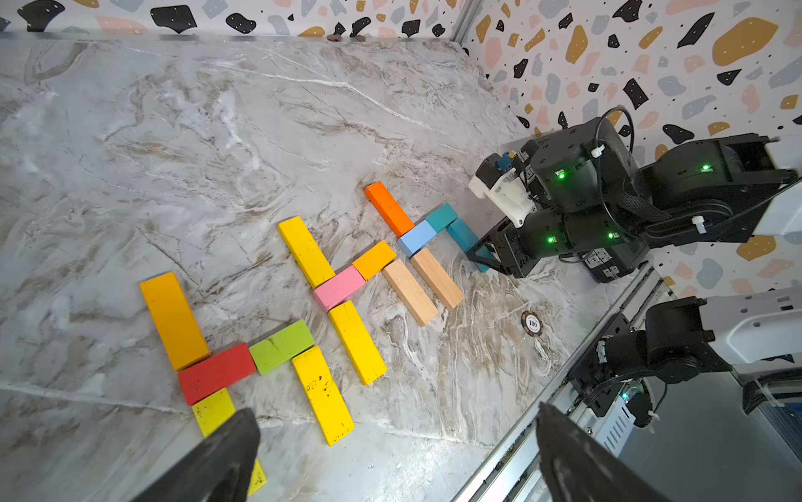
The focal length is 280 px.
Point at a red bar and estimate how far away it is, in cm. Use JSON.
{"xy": [218, 372], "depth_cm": 26.9}
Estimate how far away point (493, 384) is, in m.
0.382
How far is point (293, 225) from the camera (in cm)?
35.8
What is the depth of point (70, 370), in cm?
24.3
